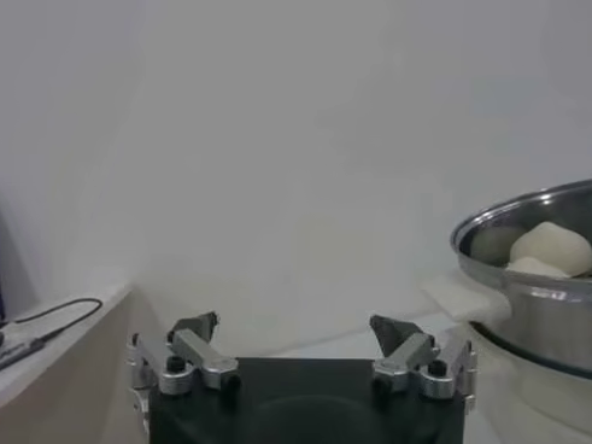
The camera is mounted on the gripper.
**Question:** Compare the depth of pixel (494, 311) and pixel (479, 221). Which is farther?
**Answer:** pixel (479, 221)

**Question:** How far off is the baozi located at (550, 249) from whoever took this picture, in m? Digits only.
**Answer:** 0.430

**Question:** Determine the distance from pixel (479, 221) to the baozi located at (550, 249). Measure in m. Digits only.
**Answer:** 0.076

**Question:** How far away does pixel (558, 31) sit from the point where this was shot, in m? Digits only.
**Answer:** 0.632

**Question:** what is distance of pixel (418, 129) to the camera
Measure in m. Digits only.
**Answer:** 0.669

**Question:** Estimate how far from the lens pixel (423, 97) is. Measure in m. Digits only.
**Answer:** 0.661

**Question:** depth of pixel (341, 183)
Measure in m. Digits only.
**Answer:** 0.686

